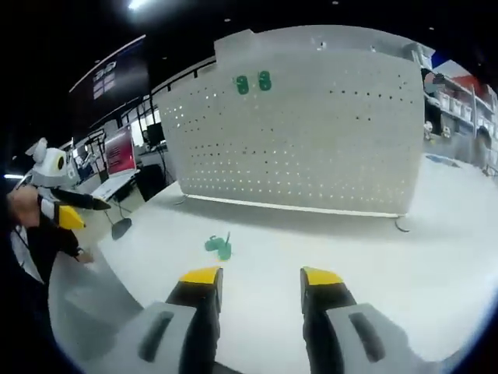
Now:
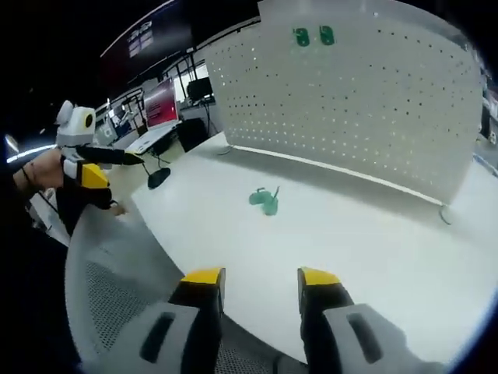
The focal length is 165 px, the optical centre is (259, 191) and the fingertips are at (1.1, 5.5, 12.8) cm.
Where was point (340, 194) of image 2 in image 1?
[291, 230]
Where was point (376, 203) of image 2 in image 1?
[328, 232]
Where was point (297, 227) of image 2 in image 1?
[251, 267]
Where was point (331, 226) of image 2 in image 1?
[284, 261]
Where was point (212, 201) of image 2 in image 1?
[172, 250]
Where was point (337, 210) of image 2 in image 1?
[288, 246]
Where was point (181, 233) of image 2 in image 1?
[147, 280]
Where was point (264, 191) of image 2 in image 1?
[216, 238]
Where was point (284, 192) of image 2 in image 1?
[235, 236]
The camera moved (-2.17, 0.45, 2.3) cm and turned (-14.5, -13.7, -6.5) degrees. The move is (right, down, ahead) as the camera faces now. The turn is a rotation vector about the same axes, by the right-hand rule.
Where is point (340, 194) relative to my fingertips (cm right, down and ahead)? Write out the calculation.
Same point in image 1: (291, 230)
Lens distortion: too large to triangulate
Depth by eye ≈ 31.4 cm
Right of the camera ≈ 16.8 cm
Down from the camera ≈ 0.6 cm
From the fingertips = (right, down, depth) - fingertips = (16.8, 0.6, 31.4) - (1.1, 5.5, 12.8) = (15.7, -4.9, 18.6) cm
Between the fingers? no
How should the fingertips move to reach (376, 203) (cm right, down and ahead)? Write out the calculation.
Same point in image 1: (328, 232)
Lens distortion: too large to triangulate
Depth by eye ≈ 27.3 cm
Right of the camera ≈ 23.6 cm
Down from the camera ≈ 2.5 cm
From the fingertips = (right, down, depth) - fingertips = (23.6, 2.5, 27.3) - (1.1, 5.5, 12.8) = (22.5, -3.0, 14.5) cm
Between the fingers? no
